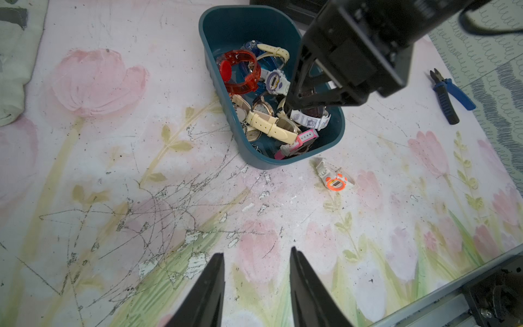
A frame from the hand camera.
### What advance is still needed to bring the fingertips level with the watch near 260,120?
I'd say 17.3 centimetres.

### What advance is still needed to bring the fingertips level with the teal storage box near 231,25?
I'd say 29.2 centimetres.

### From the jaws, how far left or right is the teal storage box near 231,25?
Should be 4.2 centimetres left.

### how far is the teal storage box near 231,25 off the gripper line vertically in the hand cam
Estimate: 13.5 centimetres up.

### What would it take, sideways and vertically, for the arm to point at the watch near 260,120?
0.4 centimetres right and 2.2 centimetres up to line up with the watch near 260,120.

